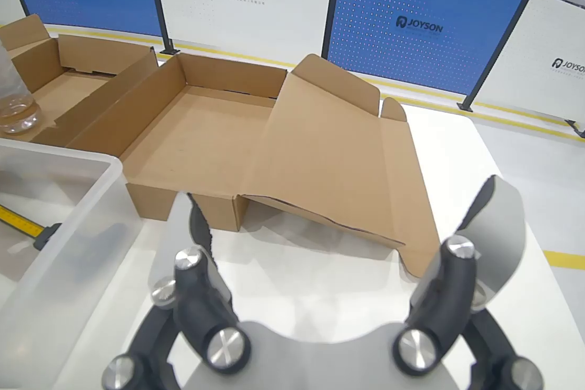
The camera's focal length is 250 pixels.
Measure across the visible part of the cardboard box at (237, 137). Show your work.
Real size ≈ 48.3 cm
Edge pixels: (107, 109), (422, 177)
Apparent size = √((422 - 107)² + (177 - 109)²) = 322 px
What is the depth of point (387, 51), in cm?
222.0
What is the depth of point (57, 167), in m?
0.240
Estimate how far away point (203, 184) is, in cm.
34.7
